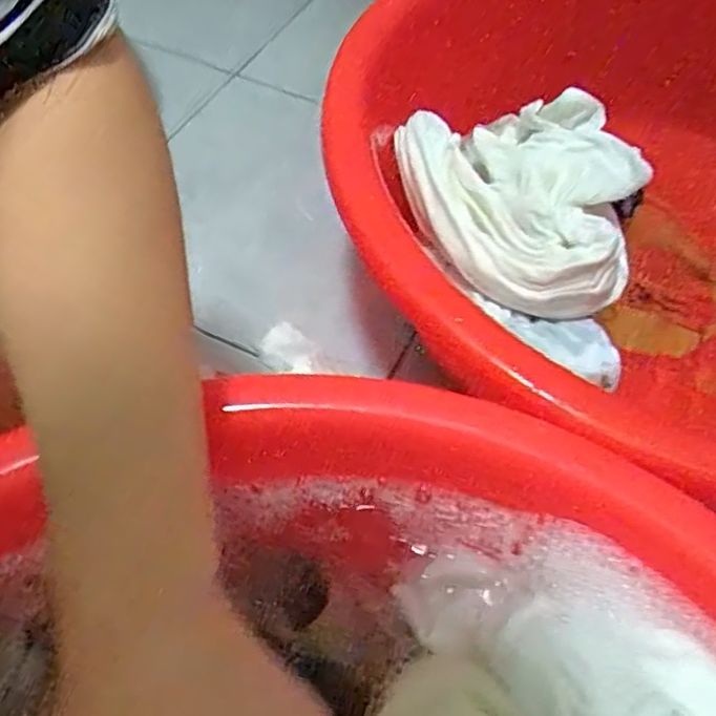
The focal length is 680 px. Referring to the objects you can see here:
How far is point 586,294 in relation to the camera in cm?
42.4

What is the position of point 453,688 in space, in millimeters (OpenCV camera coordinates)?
(38, 131, 270)

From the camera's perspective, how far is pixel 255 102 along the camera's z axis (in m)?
0.660

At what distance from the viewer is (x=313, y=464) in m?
0.323

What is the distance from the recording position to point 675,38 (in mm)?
382

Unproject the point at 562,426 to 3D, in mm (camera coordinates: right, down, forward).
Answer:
(92, 31, 308)

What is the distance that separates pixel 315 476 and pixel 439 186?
0.235m

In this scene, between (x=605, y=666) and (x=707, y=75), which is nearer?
(x=605, y=666)

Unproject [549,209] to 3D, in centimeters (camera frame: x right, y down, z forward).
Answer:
(11.5, -8.9, 41.0)

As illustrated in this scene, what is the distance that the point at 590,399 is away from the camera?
1.038ft

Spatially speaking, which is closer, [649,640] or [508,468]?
[649,640]

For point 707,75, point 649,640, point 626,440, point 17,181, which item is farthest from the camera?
point 707,75

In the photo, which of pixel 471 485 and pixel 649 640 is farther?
pixel 471 485

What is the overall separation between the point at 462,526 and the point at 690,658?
0.102 metres

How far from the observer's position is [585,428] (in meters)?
0.307

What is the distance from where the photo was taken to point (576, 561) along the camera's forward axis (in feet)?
0.950

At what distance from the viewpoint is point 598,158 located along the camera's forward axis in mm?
438

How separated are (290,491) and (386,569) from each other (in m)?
0.058

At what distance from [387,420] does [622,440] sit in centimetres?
10.5

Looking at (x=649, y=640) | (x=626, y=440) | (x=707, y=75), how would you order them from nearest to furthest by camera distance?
(x=649, y=640) → (x=626, y=440) → (x=707, y=75)

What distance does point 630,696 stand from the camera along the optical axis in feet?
0.841

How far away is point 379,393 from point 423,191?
0.208 meters
